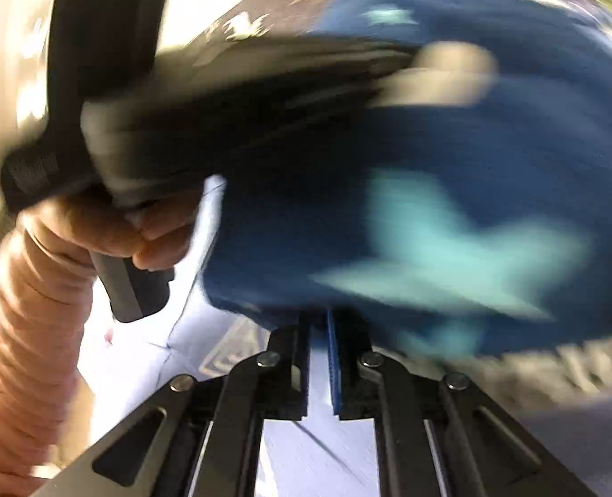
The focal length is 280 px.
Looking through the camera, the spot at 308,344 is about 0.096 meters away.
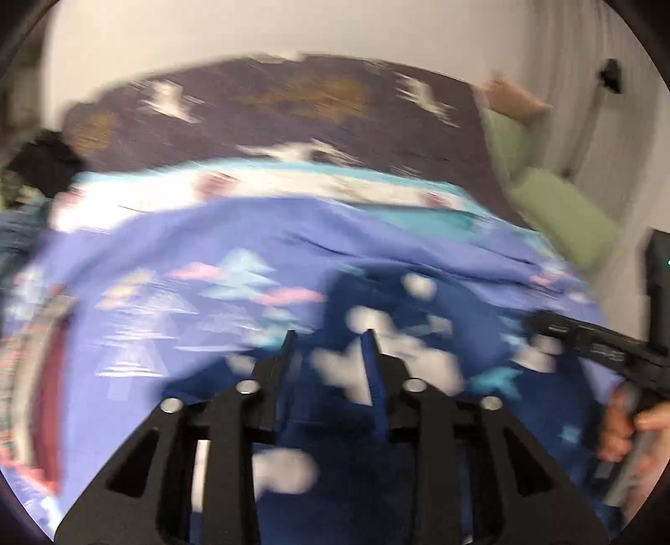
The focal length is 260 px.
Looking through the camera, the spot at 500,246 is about 0.492 meters away.
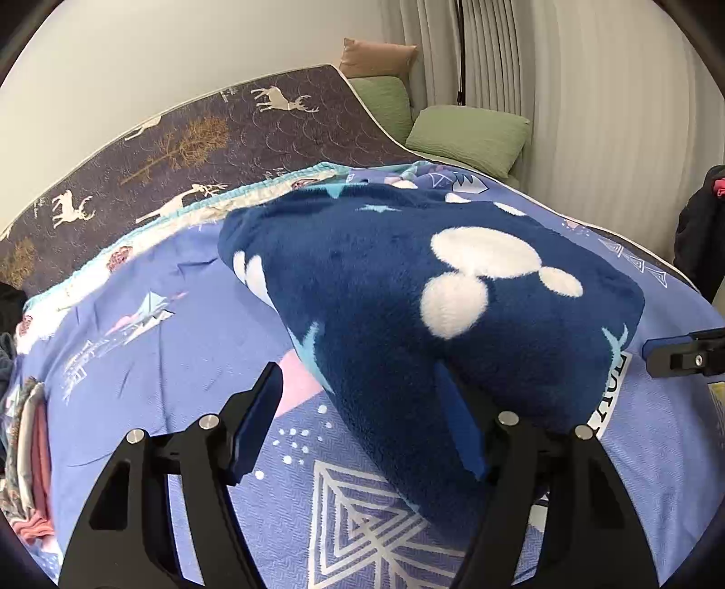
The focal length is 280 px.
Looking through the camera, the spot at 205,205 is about 0.668 meters away.
